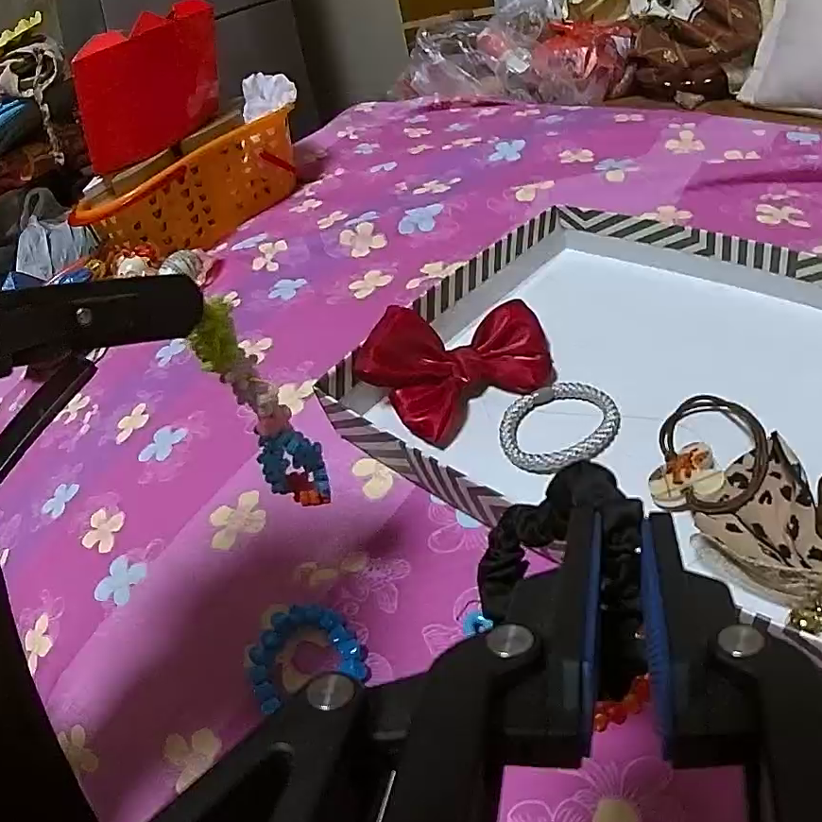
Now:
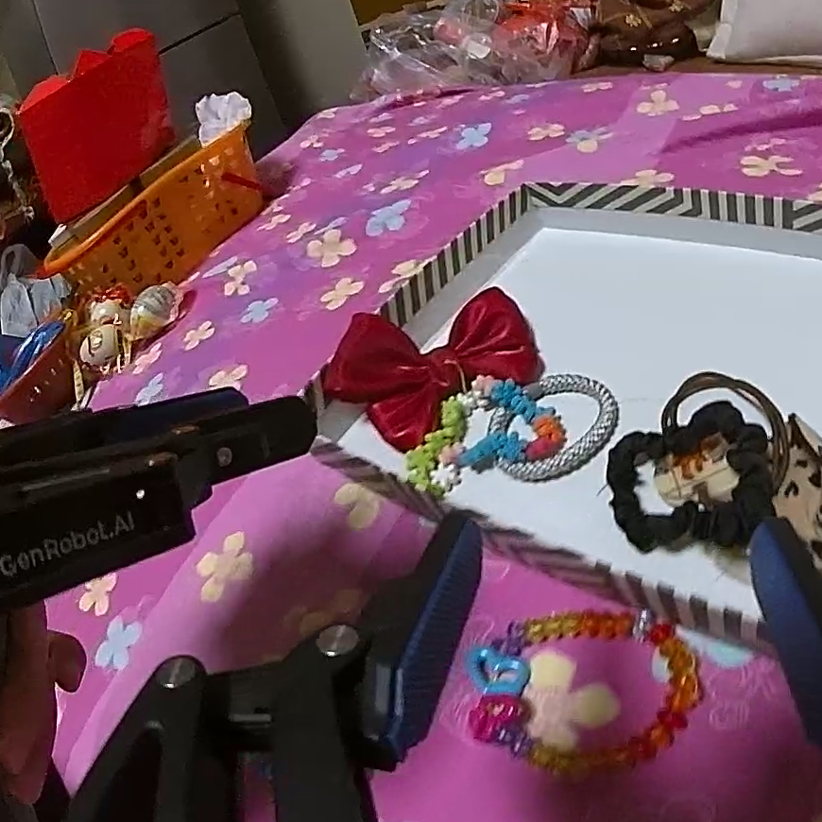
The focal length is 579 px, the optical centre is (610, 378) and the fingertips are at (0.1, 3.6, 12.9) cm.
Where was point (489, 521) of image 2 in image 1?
[497, 499]
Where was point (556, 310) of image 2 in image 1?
[575, 326]
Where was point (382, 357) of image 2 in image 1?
[409, 348]
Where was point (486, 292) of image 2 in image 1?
[510, 302]
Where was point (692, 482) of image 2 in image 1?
[680, 486]
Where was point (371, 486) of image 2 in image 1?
[388, 461]
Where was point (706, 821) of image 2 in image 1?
[664, 781]
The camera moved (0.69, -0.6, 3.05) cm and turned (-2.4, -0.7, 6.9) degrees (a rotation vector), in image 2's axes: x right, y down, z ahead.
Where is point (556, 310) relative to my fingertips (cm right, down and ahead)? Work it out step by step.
Match in image 1: (575, 326)
Lens distortion: too large to triangulate
Depth by eye: about 31.7 cm
Right of the camera = (x - centre x) * depth / focal length = (556 - 610) * 31.7 / 579 = -3.0 cm
Down from the camera = (y - centre y) * depth / focal length = (310 - 378) * 31.7 / 579 = -3.7 cm
From the fingertips = (right, down, depth) - fingertips = (-3.0, -3.7, 31.7) - (0.1, 3.6, 12.9) = (-3.1, -7.3, 18.8) cm
Would closing now pinch that exact spot? no
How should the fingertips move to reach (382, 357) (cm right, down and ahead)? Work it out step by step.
Match in image 1: (409, 348)
Lens distortion: too large to triangulate
Depth by eye: about 26.8 cm
Right of the camera: about -11.2 cm
Down from the camera: about -1.0 cm
From the fingertips = (right, down, depth) - fingertips = (-11.2, -1.0, 26.8) - (0.1, 3.6, 12.9) = (-11.3, -4.6, 13.9) cm
Would closing now pinch that exact spot? no
